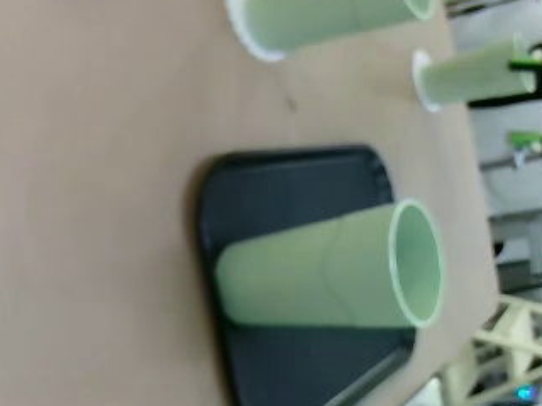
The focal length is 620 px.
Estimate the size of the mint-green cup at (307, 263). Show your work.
Actual size ≈ 17.1 cm
Opposite edges: (217, 263), (442, 263)
Size in the image = 442 - 217 = 225 px
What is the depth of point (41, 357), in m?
0.340
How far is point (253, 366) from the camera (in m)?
0.504
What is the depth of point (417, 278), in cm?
45.6
